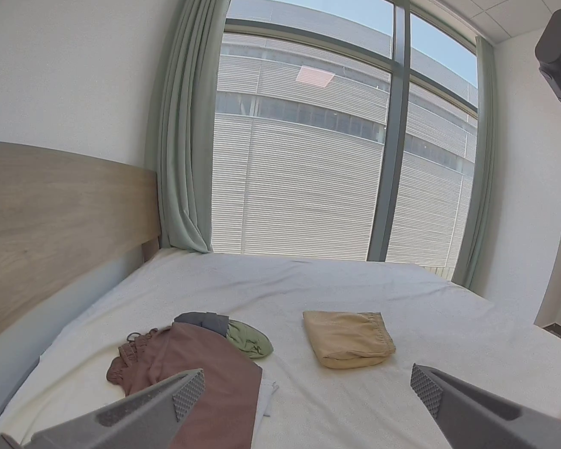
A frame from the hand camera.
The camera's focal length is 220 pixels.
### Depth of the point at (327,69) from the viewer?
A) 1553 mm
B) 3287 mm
A) 1553 mm

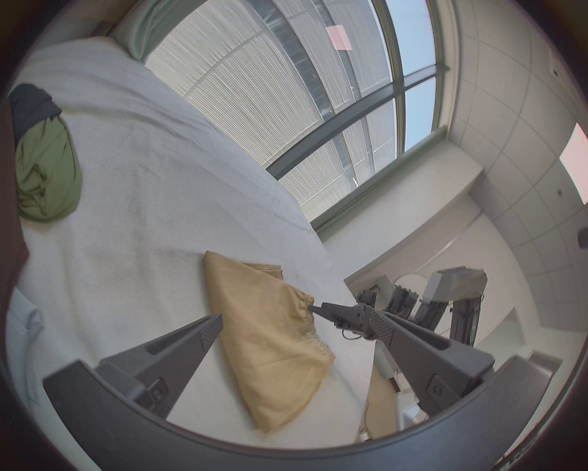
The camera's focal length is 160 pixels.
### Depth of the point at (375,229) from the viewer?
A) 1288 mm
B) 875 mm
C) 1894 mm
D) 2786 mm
C) 1894 mm

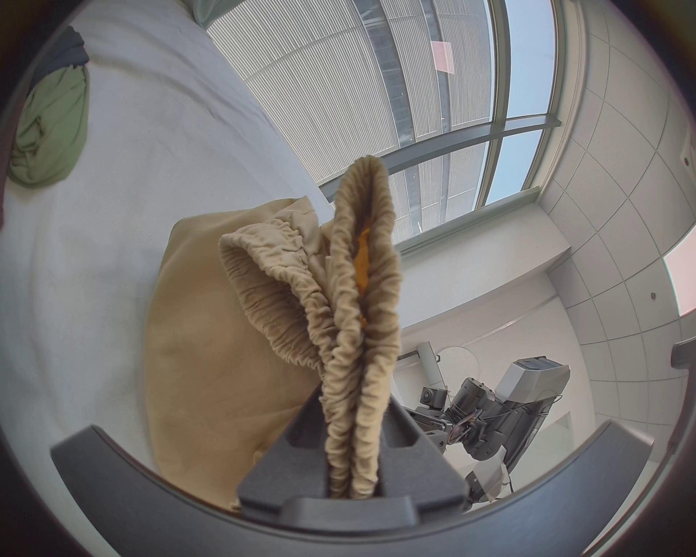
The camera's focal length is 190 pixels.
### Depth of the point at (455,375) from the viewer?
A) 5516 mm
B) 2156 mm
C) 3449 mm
B) 2156 mm

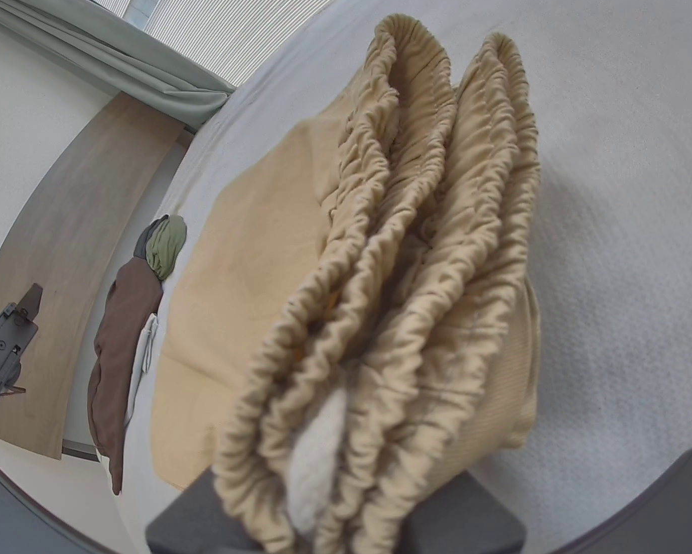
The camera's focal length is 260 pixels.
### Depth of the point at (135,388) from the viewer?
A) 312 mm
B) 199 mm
A) 312 mm

